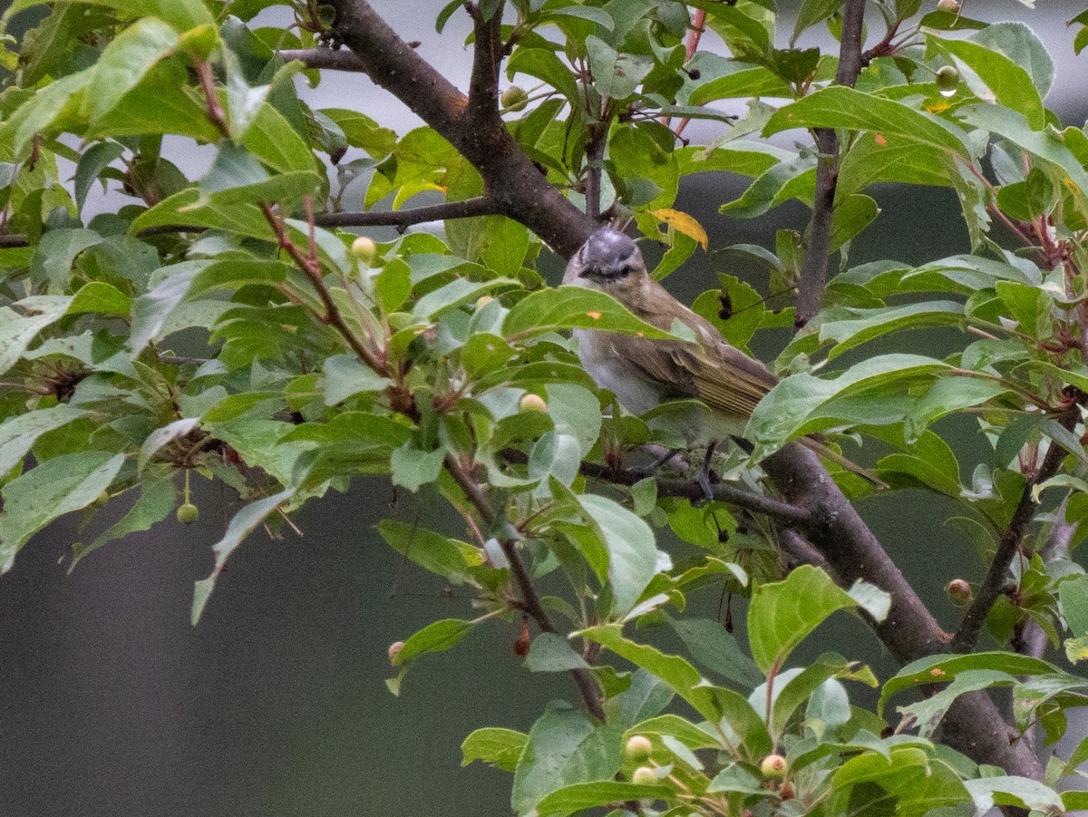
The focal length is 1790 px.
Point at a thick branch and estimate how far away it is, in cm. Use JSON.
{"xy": [907, 604], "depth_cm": 57.3}
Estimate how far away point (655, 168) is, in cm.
60.1
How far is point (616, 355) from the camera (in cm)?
73.3
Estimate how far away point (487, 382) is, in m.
0.425
